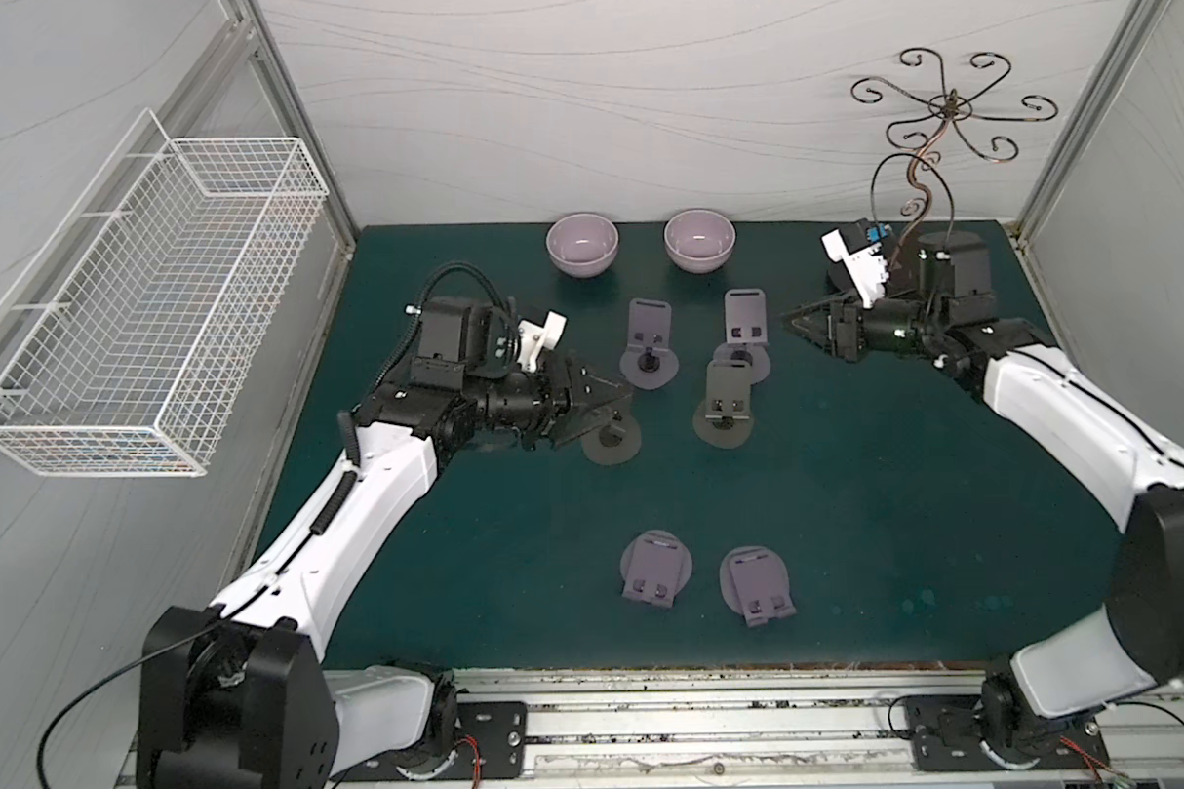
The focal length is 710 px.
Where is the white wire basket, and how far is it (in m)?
(139, 340), 0.697 m
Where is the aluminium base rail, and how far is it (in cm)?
(594, 731), 76.4 cm
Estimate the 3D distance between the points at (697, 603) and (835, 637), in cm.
16.2
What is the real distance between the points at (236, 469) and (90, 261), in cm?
38.7
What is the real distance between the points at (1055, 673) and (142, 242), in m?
0.960
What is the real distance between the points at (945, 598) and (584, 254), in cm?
70.7
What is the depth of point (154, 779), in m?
0.412
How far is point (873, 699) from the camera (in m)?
0.787
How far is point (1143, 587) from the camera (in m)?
0.465
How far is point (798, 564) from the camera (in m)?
0.875
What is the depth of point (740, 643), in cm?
81.9
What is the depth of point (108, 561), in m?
0.720
